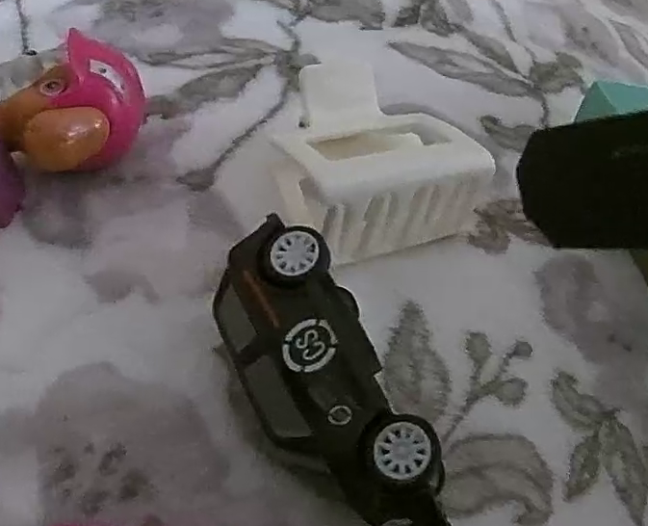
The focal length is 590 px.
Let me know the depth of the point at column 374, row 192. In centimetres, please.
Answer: Estimated at 13.7 cm.
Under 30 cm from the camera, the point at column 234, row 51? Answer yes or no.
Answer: Yes.
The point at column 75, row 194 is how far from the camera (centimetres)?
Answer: The camera is 15.8 cm from the point at column 75, row 194.
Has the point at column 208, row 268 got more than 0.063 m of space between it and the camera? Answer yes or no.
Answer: Yes.
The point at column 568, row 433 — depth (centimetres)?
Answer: Roughly 13.9 cm from the viewpoint.
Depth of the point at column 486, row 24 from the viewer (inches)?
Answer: Roughly 10.1 in from the viewpoint.
